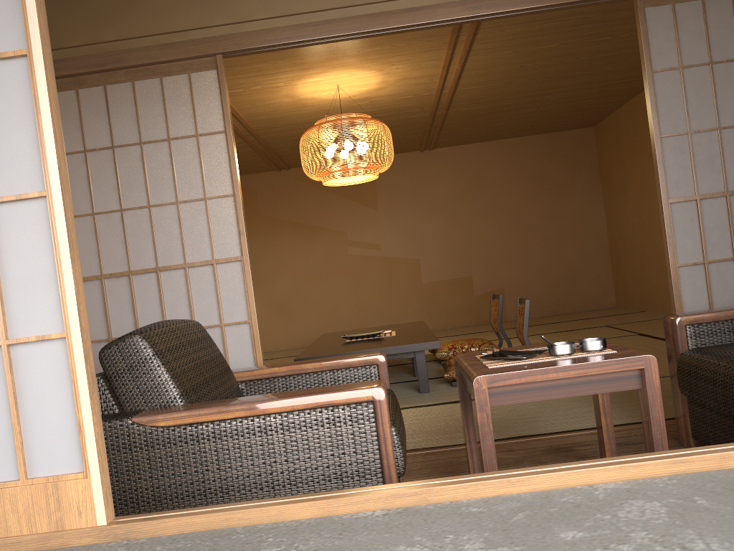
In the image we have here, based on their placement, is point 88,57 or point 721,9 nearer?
point 88,57

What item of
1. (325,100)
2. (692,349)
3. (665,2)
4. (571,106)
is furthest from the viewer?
(571,106)

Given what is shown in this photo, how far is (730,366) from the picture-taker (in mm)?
2067

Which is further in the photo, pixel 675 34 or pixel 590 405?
pixel 590 405

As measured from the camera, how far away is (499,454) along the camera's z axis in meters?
2.75

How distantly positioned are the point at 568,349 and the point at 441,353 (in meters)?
3.52

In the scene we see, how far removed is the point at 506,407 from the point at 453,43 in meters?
2.72

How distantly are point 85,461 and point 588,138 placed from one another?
8609mm

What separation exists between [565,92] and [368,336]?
355 centimetres

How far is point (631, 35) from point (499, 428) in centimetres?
367

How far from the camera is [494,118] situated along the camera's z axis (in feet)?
24.4

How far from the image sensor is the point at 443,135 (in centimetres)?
798

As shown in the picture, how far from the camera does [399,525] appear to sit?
115cm

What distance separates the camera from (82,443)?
1.28 metres

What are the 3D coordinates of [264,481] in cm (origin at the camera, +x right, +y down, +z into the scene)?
(-29, 54, 177)

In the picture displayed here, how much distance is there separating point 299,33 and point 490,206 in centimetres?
623

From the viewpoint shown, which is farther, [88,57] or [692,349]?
[88,57]

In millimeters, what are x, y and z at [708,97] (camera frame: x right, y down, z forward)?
(1809, -1007, 3365)

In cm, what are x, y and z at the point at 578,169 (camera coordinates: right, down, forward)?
(291, -163, 874)

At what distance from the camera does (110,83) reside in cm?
295

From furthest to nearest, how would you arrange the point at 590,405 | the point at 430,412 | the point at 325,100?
the point at 325,100, the point at 430,412, the point at 590,405

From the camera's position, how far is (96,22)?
2989mm

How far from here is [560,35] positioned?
16.1 ft
